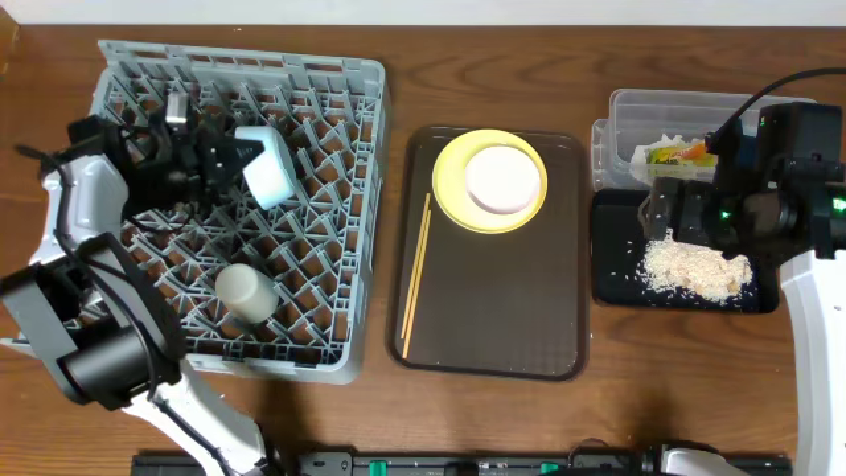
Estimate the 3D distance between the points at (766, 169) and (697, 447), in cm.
33.7
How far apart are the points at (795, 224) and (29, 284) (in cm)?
59.4
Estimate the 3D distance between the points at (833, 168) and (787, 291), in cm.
11.9
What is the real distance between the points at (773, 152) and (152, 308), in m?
0.553
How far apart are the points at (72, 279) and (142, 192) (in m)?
0.240
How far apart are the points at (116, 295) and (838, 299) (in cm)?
54.5
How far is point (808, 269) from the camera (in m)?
0.439
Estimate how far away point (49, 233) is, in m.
0.534
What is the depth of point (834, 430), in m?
0.402
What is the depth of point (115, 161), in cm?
66.9
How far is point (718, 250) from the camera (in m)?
0.636
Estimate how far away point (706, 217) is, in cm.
61.4
